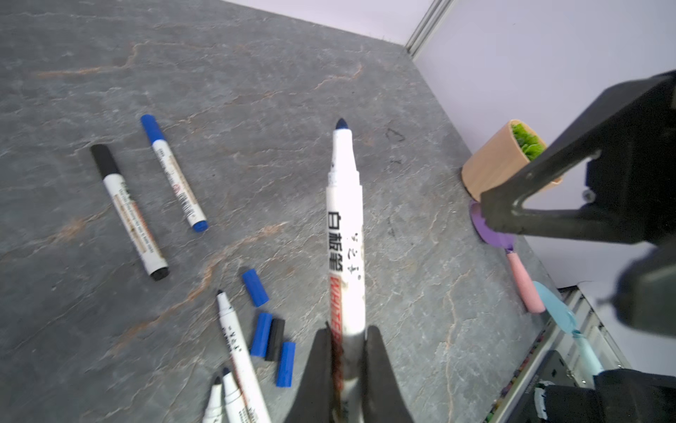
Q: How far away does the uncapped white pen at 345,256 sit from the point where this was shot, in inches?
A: That's 3.4 in.
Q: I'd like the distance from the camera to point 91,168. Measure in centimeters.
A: I'd estimate 22.6 cm.
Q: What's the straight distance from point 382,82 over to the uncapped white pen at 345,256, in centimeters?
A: Best guess: 53.7 cm.
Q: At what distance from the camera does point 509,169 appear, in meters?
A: Maybe 0.414 m.
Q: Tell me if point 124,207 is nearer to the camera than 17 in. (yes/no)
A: Yes
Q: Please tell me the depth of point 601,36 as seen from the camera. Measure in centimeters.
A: Around 43.3 cm.
